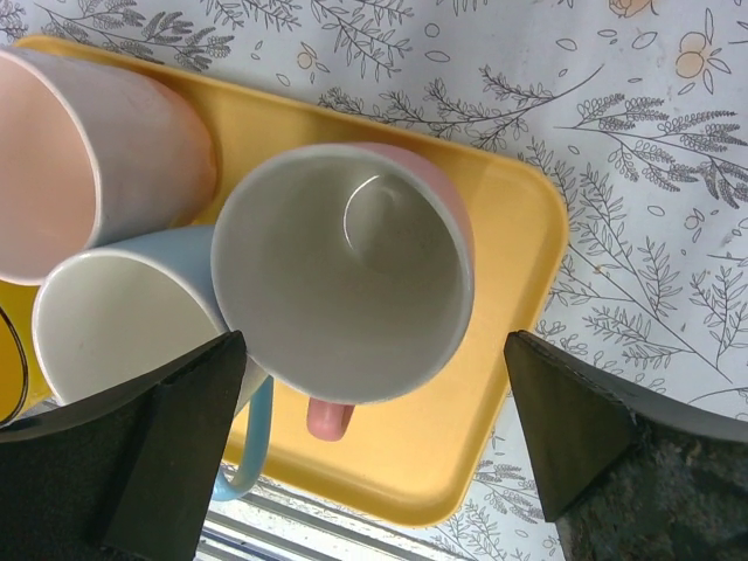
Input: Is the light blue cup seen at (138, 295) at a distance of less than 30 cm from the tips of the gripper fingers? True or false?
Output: true
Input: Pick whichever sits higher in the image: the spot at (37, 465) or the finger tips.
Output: the finger tips
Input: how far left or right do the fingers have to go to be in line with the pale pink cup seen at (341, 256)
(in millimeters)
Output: left: 17
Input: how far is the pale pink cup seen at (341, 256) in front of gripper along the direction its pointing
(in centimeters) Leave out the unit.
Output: 7.2
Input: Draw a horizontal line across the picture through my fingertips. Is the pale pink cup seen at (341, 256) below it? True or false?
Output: false
